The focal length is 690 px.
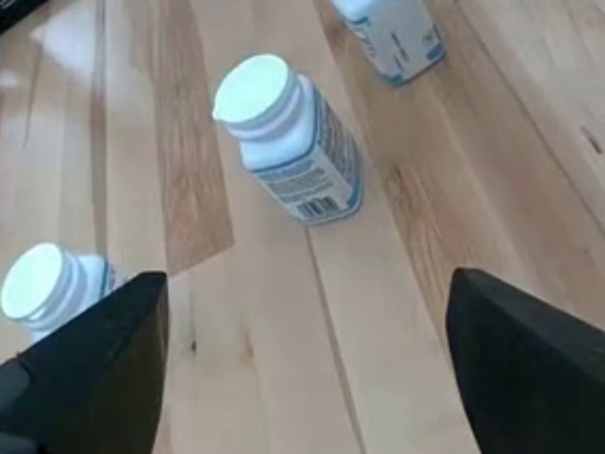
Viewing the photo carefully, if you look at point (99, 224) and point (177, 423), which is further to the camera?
point (99, 224)

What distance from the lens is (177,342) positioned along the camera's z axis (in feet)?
1.226

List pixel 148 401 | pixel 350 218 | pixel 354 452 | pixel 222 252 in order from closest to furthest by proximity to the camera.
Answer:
pixel 148 401, pixel 354 452, pixel 350 218, pixel 222 252

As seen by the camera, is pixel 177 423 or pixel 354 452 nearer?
pixel 354 452

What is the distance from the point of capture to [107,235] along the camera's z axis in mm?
448

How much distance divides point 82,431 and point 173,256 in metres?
0.346

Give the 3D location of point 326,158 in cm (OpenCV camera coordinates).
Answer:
(1.1, -3.2, 32.8)

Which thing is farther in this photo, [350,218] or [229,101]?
[350,218]

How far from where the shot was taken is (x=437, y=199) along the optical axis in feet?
1.117

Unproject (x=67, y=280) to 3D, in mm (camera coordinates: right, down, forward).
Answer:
(-112, 25, 320)

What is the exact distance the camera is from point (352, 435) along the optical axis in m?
0.301

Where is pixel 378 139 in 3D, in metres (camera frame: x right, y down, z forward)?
(0.040, -0.048, 0.377)

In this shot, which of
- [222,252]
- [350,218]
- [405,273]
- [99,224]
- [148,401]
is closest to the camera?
[148,401]

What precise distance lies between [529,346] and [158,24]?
0.523 metres

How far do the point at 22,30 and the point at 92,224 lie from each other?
0.339 metres

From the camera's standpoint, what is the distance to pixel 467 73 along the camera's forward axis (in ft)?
1.211

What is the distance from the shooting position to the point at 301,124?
31.7cm

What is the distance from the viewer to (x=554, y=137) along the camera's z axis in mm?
326

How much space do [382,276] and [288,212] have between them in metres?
0.061

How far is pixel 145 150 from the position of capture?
1.554ft

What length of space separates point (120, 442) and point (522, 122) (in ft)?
0.979

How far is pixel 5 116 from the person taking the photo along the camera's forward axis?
1.995 feet

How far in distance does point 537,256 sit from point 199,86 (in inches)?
10.76
